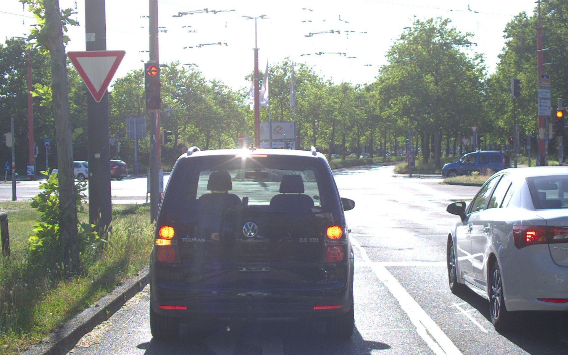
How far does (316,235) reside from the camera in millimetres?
8027

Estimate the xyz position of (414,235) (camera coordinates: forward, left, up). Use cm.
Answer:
(2124, -278, -128)

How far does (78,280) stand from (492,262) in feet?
15.2

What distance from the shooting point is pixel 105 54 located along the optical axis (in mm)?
14484

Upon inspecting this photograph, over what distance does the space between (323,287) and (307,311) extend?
0.77 feet

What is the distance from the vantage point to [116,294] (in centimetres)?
1065

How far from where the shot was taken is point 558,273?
26.7 ft

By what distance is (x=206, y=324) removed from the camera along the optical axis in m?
8.53

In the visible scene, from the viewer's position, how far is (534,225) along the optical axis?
8.36 m

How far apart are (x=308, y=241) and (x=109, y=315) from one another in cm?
245

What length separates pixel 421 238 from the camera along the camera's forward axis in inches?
797

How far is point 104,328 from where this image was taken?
9.17 metres

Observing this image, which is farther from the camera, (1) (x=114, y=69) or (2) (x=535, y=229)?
(1) (x=114, y=69)

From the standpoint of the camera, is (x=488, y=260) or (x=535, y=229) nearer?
(x=535, y=229)

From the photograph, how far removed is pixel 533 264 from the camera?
8285mm

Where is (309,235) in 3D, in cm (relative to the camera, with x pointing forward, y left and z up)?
(800, -22, -48)

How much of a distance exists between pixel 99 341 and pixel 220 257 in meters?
1.44

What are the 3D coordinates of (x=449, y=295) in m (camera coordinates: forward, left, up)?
(11.70, -1.94, -1.39)

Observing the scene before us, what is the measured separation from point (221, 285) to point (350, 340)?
124 cm

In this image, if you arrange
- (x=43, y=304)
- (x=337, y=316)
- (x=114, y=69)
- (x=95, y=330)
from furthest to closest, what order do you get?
1. (x=114, y=69)
2. (x=43, y=304)
3. (x=95, y=330)
4. (x=337, y=316)

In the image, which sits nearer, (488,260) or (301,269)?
(301,269)

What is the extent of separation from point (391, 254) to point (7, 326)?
9476mm

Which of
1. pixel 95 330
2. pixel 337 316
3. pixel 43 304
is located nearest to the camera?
pixel 337 316
